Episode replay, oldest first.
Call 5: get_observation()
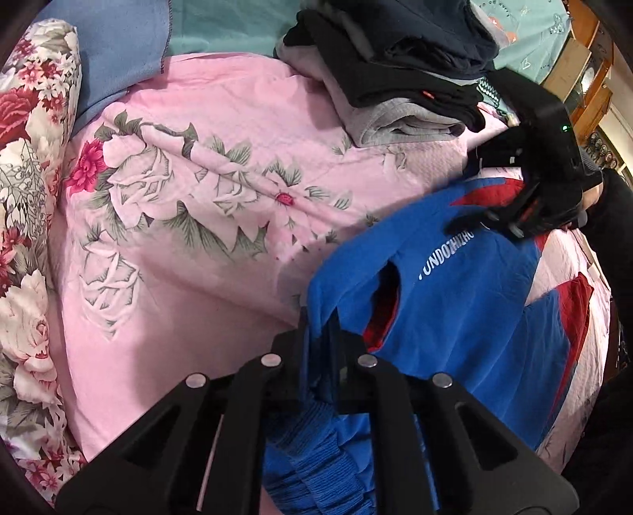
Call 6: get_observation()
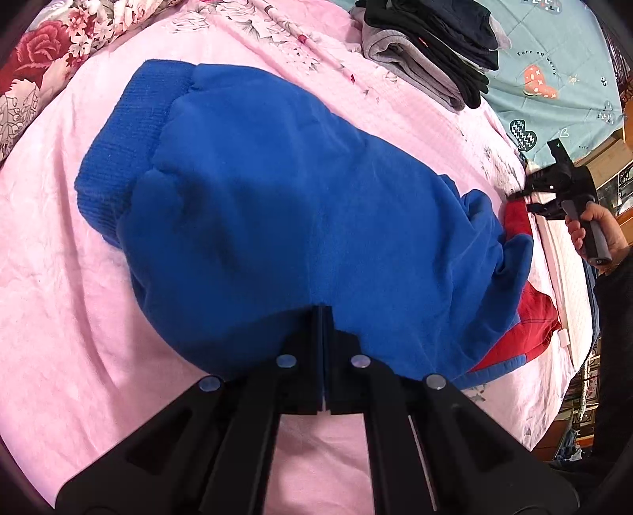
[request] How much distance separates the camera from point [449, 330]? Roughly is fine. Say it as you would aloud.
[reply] fifteen centimetres
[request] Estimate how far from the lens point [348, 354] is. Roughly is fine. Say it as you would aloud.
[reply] eight centimetres
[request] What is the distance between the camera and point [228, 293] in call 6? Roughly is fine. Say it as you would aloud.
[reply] eight centimetres
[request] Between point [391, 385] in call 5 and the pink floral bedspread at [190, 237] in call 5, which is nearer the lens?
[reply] point [391, 385] in call 5
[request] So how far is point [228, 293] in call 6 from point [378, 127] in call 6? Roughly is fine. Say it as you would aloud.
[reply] twenty centimetres
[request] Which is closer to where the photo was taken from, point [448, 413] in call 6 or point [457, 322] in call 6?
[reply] point [448, 413] in call 6
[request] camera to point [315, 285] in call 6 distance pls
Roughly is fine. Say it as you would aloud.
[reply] eleven centimetres
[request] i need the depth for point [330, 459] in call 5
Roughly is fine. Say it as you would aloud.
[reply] ten centimetres
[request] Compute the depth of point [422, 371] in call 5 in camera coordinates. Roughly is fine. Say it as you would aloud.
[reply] fourteen centimetres
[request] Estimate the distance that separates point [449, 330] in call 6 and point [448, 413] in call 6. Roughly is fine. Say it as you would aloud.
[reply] twelve centimetres
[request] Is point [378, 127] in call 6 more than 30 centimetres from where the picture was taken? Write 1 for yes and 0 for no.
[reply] 0
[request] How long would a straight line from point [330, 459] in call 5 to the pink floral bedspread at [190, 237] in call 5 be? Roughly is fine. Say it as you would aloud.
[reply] sixteen centimetres
